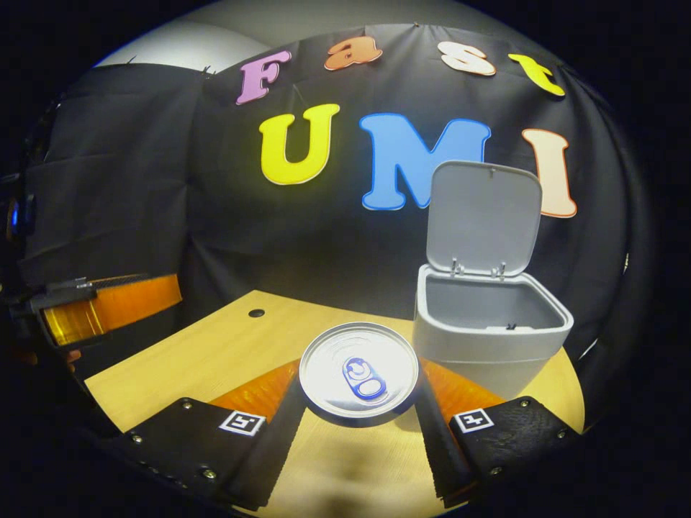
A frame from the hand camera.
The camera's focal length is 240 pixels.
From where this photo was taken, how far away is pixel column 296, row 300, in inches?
about 29.5 in
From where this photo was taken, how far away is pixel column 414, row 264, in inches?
about 23.1 in
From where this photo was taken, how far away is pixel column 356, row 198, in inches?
about 23.3 in
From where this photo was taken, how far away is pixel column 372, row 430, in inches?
about 11.1 in
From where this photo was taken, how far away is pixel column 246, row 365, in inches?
about 17.0 in
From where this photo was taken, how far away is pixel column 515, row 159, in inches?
about 16.4 in
